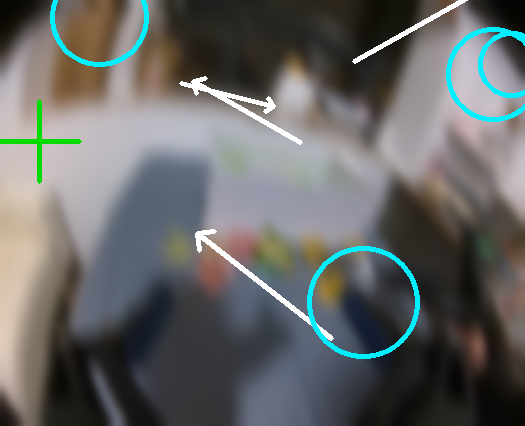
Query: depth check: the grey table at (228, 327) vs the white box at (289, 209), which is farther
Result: the white box
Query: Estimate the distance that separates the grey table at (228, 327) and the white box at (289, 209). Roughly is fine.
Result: roughly 0.17 meters
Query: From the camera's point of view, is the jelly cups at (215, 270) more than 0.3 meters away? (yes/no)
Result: no
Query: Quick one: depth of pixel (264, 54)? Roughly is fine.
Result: roughly 0.72 meters
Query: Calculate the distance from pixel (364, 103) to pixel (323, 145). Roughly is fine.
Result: roughly 0.57 meters
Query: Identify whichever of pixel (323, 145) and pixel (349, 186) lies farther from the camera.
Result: pixel (323, 145)
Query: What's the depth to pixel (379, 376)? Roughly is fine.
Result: roughly 0.18 meters
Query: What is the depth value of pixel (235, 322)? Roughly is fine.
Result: roughly 0.21 meters
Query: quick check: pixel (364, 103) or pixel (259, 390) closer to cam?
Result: pixel (259, 390)
